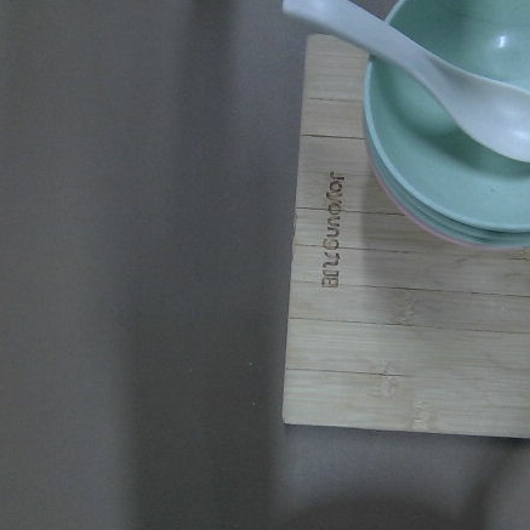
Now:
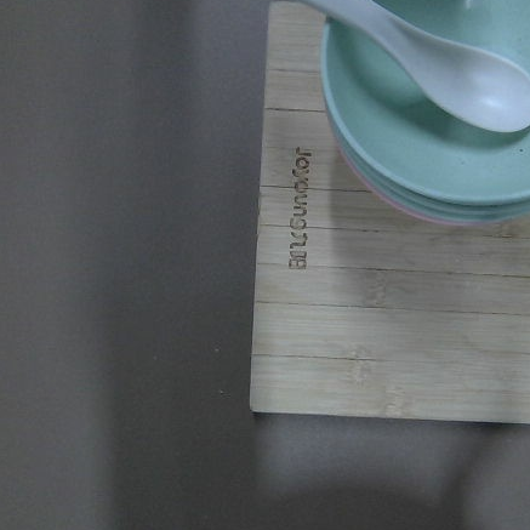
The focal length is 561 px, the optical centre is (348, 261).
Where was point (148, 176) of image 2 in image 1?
[189, 196]
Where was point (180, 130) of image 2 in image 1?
[219, 153]
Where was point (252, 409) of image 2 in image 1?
[284, 420]
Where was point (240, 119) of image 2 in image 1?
[277, 144]
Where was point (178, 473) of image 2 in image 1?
[211, 482]
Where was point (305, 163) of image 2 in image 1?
[338, 186]
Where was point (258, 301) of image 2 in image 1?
[292, 317]
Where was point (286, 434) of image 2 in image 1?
[316, 446]
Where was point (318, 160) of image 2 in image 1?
[351, 184]
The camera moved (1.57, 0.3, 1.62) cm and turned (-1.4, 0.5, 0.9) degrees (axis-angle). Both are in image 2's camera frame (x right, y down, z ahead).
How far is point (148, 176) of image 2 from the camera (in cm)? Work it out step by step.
Same point in image 1: (189, 196)
Lens distortion: small
With the camera's turn undone = (189, 196) rotated by (1.4, -0.5, -0.9) degrees = (182, 184)
Disparity in x = 182 - 148 = 34 px
Pixels from centre = 182 - 348 = -166 px
Depth = (focal length * move right - pixels from centre * move ahead) / disparity = (561 * 1.57 - (-166) * 1.62) / 34 = (880.77 - (-268.92)) / 34 = 1149.69 / 34 = 33.8 cm
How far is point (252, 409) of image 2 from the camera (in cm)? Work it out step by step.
Same point in image 1: (284, 420)
Lens distortion: small
With the camera's turn undone = (284, 420) rotated by (1.4, -0.5, -0.9) degrees = (282, 406)
Disparity in x = 282 - 252 = 30 px
Pixels from centre = 282 - 348 = -66 px
Depth = (focal length * move right - pixels from centre * move ahead) / disparity = (561 * 1.57 - (-66) * 1.62) / 30 = (880.77 - (-106.92)) / 30 = 987.69 / 30 = 32.9 cm
